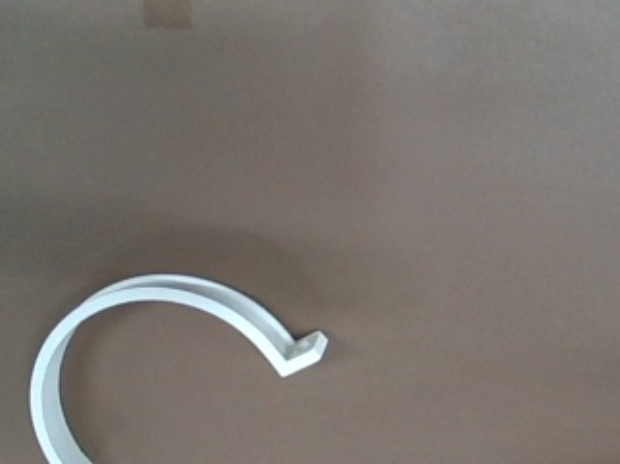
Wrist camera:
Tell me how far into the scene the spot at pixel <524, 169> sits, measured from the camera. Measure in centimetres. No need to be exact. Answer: Close to 38 cm.
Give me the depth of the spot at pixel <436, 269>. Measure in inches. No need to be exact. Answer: Somewhere near 16 in.
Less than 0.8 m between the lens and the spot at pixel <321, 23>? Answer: yes
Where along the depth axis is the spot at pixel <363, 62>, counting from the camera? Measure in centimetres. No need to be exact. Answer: Roughly 37 cm from the viewpoint.
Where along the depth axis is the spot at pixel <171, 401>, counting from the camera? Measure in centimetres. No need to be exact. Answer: Approximately 43 cm.
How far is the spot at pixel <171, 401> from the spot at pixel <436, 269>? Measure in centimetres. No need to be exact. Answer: Looks like 17 cm.
